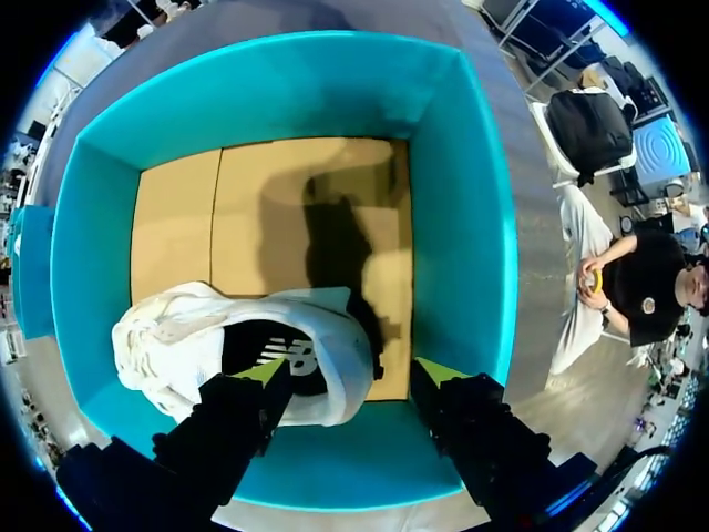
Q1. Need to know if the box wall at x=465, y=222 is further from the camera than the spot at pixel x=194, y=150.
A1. no

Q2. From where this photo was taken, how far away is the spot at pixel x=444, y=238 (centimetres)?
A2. about 15.6 centimetres

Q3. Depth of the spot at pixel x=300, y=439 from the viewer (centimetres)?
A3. about 15.2 centimetres

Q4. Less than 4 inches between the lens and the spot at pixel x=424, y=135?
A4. no

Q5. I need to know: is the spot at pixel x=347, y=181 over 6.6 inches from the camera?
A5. yes

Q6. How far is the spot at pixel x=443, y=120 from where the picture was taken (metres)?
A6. about 0.135 metres

